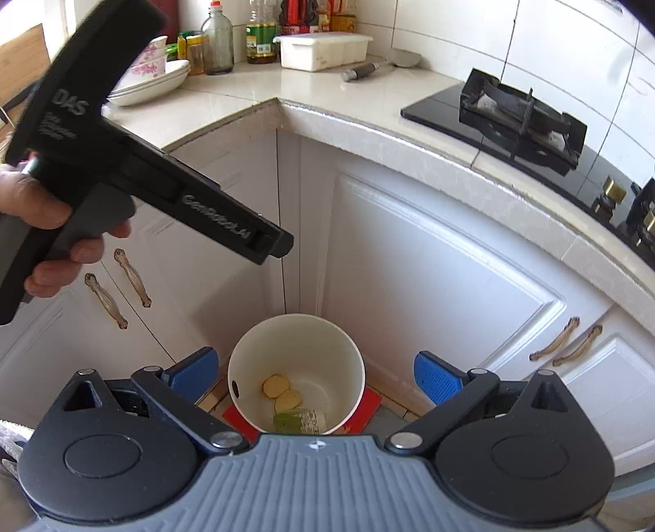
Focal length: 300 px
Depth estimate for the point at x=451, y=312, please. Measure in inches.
20.9 inches
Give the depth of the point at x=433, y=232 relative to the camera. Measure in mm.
449 millimeters
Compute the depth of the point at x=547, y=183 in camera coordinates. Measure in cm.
29.5 centimeters
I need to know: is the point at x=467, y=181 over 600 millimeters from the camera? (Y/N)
N
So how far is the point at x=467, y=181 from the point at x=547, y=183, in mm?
119 millimeters
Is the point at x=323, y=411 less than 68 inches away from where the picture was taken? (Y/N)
Y
